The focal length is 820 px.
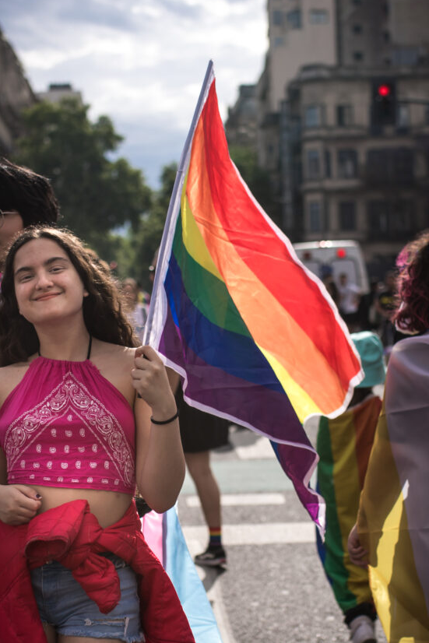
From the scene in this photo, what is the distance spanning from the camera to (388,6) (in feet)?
211

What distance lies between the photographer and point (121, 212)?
189 feet

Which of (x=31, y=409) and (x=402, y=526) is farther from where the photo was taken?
(x=402, y=526)

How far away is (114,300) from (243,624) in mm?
2641

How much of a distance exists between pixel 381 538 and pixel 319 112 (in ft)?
184

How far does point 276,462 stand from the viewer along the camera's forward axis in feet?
30.3

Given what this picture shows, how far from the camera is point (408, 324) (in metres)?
3.23

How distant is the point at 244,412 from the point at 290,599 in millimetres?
2717

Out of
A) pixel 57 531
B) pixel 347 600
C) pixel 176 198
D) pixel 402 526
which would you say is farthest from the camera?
pixel 347 600

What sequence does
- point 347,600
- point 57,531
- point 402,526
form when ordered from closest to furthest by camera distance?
1. point 57,531
2. point 402,526
3. point 347,600

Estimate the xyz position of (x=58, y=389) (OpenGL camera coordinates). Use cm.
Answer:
(-45, -20, -237)

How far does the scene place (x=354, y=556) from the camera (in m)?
3.34

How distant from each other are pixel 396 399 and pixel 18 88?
73042 millimetres

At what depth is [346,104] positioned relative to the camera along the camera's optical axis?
56.9 metres

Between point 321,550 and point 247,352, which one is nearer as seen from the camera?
point 247,352

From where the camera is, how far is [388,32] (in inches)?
2576

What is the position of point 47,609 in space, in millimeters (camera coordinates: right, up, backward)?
(-460, -790, -2219)

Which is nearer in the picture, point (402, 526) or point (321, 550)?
point (402, 526)

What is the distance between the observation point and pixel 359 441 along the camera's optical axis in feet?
13.8

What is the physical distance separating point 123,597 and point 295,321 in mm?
1123

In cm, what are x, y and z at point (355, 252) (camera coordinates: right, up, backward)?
(331, 162, -1935)

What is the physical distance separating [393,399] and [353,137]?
55995 mm

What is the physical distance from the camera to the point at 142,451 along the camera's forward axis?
2.37 meters
